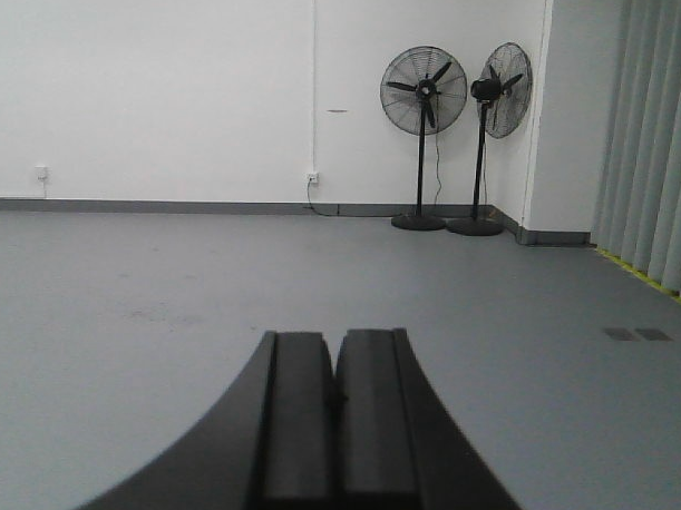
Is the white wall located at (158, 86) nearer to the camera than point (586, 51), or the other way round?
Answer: point (586, 51)
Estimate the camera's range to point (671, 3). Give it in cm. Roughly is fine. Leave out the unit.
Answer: 261
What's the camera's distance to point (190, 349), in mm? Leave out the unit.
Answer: 2088
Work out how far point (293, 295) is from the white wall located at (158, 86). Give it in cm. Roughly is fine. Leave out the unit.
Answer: 214
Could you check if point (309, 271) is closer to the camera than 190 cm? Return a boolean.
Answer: False
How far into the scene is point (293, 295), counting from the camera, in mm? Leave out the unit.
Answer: 2616
